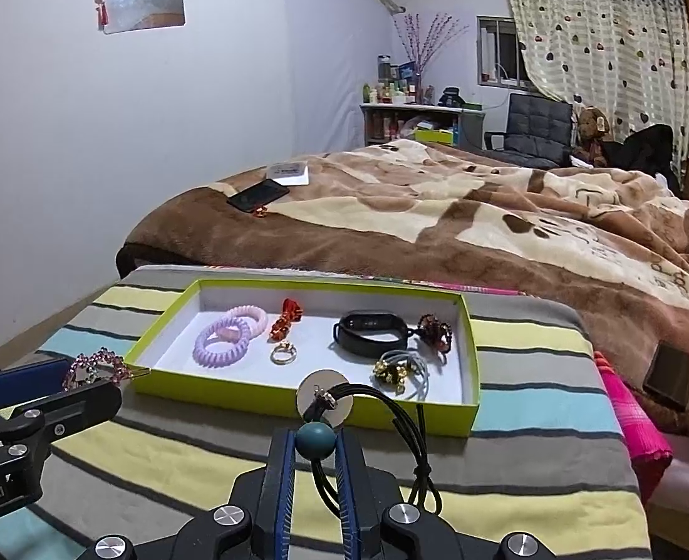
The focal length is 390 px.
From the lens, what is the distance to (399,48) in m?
2.54

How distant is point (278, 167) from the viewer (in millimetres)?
1066

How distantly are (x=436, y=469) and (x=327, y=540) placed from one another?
0.279ft

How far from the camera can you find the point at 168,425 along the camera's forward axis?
0.832 feet

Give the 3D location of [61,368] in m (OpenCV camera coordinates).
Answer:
(-0.149, 0.041, 0.160)

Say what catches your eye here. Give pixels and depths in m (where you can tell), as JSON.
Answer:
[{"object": "green tray", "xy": [469, 356], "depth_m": 0.296}, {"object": "black cord necklace", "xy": [399, 418]}]

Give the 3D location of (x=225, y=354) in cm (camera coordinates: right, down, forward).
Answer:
(-10.2, 6.3, 31.7)

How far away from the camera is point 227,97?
169.9 centimetres

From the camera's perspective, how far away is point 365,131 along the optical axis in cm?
262.6

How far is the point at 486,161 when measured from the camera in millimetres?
1543

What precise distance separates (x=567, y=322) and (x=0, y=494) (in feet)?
1.53

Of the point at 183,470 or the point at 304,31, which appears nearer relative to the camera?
the point at 183,470

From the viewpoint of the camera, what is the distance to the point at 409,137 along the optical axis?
93.44 inches

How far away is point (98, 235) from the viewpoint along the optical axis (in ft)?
4.50

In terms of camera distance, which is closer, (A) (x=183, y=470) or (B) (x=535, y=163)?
(A) (x=183, y=470)

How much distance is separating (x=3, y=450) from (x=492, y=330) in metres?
0.38

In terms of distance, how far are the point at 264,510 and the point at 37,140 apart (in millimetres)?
1609

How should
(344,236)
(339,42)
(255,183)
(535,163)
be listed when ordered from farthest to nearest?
(339,42) → (535,163) → (255,183) → (344,236)
